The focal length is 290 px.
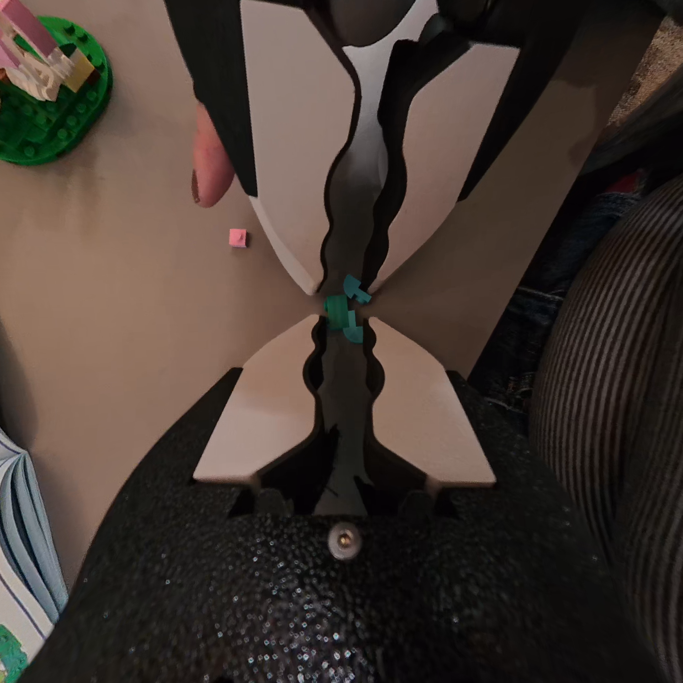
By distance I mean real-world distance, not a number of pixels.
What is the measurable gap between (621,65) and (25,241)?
330 millimetres

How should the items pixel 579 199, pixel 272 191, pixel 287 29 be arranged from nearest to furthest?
pixel 287 29
pixel 272 191
pixel 579 199

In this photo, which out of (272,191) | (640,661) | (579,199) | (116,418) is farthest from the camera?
(579,199)

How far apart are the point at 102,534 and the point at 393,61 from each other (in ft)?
0.459

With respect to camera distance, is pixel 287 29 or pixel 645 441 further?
pixel 645 441

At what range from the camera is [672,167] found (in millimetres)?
197

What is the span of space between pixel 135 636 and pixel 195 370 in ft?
0.381

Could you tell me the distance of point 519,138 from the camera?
15.5cm

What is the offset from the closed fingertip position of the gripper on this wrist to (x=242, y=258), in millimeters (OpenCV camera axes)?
(-51, -33, 3)

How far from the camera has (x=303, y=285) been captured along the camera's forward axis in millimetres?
128

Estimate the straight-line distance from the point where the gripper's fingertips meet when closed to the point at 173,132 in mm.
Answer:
133

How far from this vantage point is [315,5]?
2.67 inches

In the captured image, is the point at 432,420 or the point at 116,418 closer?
the point at 432,420

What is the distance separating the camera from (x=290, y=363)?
0.097 metres

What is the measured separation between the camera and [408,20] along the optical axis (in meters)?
0.156

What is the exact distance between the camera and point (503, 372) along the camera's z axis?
0.214 metres

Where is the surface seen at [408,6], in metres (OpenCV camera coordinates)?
(0.019, -0.096, 0.082)

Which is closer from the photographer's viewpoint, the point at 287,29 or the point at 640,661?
the point at 640,661

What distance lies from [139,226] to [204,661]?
171 mm

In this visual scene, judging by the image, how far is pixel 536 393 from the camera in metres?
0.182

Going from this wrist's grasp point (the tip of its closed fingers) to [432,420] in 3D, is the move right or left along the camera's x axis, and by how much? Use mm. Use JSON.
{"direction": "right", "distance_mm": 24}

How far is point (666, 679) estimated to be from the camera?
90 millimetres

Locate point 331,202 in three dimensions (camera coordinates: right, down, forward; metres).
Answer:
(-0.005, -0.073, 0.150)

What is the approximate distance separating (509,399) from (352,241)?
0.162m

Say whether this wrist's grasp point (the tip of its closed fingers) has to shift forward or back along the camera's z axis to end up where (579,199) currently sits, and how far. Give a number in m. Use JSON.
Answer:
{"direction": "forward", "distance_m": 0.090}

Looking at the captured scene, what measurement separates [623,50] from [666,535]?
0.784ft

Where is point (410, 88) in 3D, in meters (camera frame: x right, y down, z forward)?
(0.018, -0.065, 0.074)
